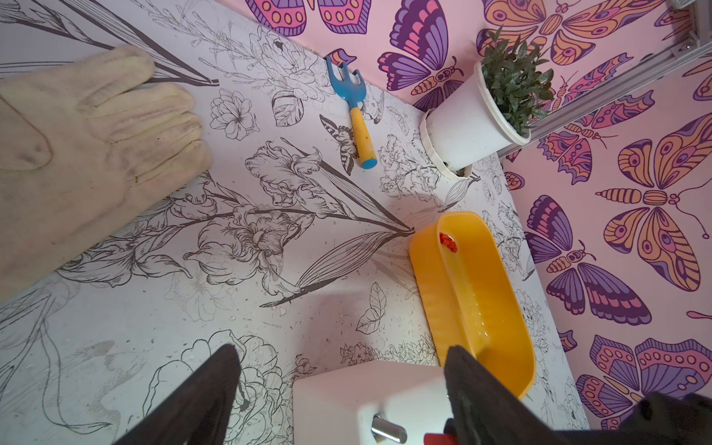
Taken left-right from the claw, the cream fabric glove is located 20 cm to the left.
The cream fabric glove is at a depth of 21 cm.
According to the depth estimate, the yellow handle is 38 cm from the camera.
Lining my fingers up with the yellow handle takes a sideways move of 3 cm to the right.
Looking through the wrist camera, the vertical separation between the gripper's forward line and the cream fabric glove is 4 cm up.
